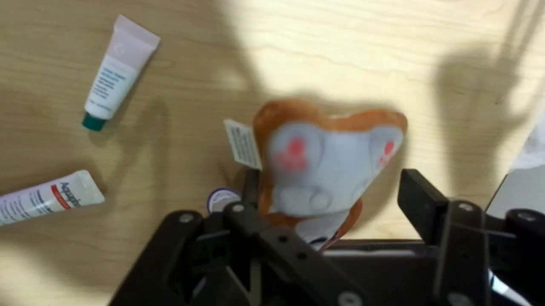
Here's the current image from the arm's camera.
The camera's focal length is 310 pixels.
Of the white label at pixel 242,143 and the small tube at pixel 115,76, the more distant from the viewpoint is the white label.
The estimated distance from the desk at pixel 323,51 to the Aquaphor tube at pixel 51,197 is 205 mm.
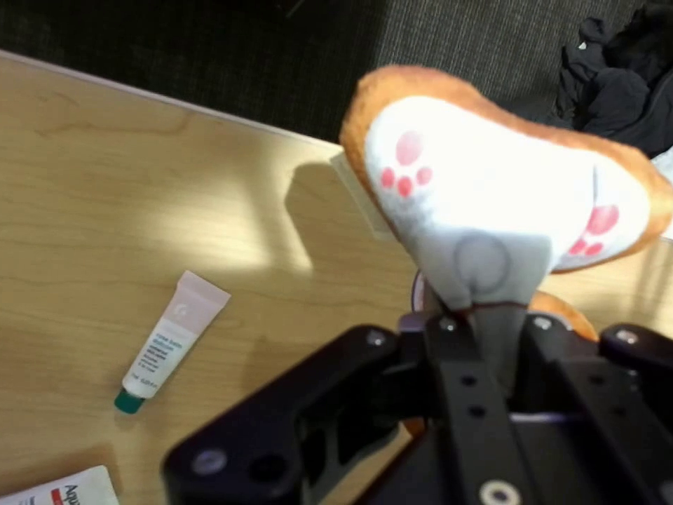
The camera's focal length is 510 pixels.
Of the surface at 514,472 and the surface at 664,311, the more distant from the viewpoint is the surface at 664,311.
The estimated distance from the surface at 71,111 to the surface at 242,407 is 177 mm.
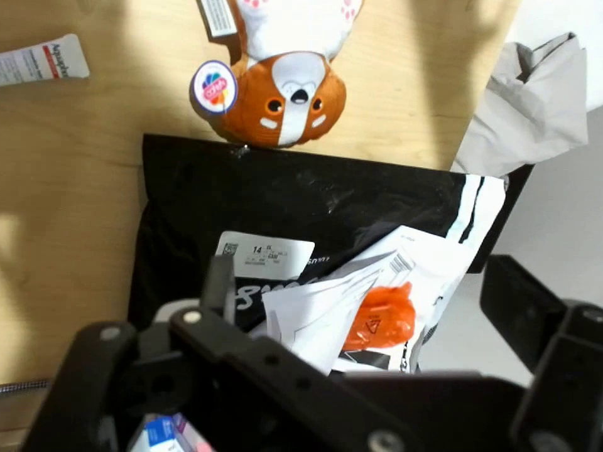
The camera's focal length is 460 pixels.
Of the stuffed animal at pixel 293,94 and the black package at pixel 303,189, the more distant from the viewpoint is the black package.
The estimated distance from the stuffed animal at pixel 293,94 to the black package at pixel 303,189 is 100 mm.
